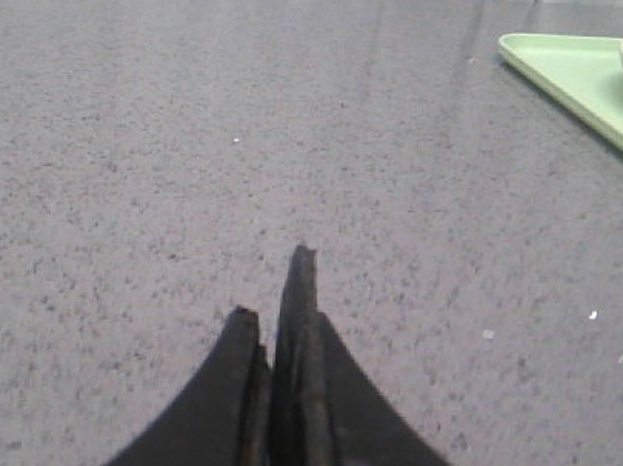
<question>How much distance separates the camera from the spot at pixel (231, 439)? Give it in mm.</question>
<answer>81 millimeters.</answer>
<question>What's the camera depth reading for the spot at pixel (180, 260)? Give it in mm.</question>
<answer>283 millimeters.</answer>
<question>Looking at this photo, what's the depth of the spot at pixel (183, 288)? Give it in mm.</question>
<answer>267 millimeters.</answer>
